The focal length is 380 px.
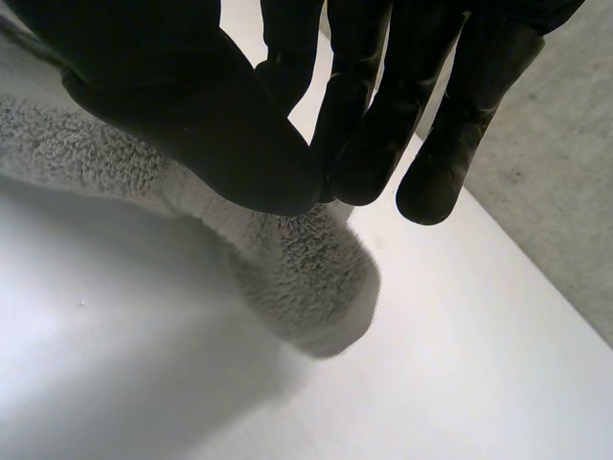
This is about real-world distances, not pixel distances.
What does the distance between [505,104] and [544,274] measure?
0.28 metres

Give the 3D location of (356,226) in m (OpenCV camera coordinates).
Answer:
(0.055, 0.000, 0.386)

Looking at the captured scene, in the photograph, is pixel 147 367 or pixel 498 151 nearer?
pixel 147 367

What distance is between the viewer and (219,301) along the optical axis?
238 mm

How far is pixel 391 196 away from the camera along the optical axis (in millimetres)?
469

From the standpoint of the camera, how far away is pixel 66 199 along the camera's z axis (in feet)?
0.74

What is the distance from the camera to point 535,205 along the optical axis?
0.60 meters

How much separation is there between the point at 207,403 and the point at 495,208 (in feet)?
1.95

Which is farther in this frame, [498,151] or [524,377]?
[498,151]

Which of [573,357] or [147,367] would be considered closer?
[147,367]

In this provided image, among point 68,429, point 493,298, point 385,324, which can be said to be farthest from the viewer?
point 493,298

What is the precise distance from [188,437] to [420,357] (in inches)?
7.91

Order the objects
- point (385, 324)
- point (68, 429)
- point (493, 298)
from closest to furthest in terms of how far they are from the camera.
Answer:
1. point (68, 429)
2. point (385, 324)
3. point (493, 298)

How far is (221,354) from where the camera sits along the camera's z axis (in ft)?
0.72

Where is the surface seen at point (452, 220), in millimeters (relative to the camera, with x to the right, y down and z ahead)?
(214, -9, 538)

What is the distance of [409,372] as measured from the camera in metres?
0.30

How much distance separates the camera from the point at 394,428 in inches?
10.04

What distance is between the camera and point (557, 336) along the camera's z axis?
0.49m

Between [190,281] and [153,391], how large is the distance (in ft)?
0.22

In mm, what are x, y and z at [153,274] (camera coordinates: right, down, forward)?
(-90, 29, 226)

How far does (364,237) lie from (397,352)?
0.12 metres

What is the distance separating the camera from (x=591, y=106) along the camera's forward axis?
53.0 cm

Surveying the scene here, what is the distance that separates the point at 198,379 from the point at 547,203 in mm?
597
